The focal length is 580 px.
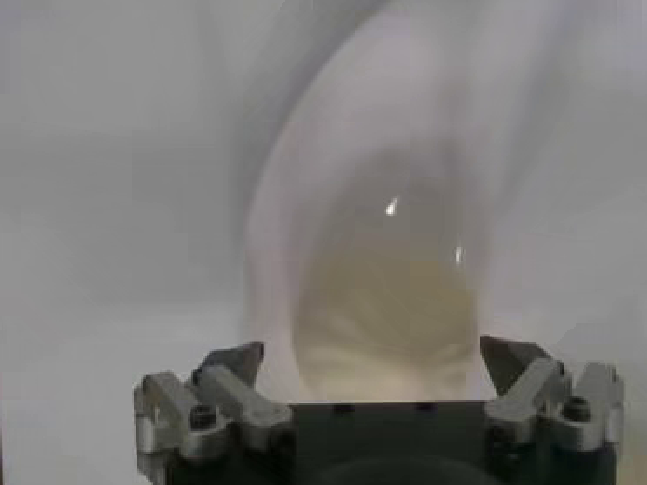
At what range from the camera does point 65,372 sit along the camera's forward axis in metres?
0.28

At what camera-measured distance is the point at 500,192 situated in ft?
0.84

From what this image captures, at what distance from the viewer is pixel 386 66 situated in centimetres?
24.0

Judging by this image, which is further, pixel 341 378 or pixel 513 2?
pixel 341 378

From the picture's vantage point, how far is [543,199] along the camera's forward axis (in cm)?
25.6

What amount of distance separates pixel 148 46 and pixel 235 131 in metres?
0.05

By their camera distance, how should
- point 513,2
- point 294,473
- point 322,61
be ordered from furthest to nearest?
point 322,61
point 513,2
point 294,473

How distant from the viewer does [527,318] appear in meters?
0.27

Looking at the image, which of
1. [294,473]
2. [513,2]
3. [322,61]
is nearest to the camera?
[294,473]

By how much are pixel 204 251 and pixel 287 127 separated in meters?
0.07

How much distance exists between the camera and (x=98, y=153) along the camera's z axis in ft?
0.87

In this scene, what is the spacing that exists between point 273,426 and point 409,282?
0.421 feet

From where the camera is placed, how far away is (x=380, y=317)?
26.4 cm

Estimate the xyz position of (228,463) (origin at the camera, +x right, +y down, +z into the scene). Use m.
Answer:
(-0.024, 0.056, 0.148)

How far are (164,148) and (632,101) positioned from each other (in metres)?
0.21

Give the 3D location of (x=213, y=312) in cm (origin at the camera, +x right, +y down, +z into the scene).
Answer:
(-5.1, 3.2, 27.2)

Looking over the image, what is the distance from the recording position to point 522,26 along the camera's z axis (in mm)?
238

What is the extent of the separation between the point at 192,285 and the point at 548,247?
166mm

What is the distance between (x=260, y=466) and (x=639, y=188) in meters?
0.21

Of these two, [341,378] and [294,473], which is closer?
[294,473]

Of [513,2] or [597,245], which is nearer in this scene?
[513,2]

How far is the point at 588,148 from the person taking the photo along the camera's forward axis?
0.826ft

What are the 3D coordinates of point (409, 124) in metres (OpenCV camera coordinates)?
(0.038, -0.052, 0.250)
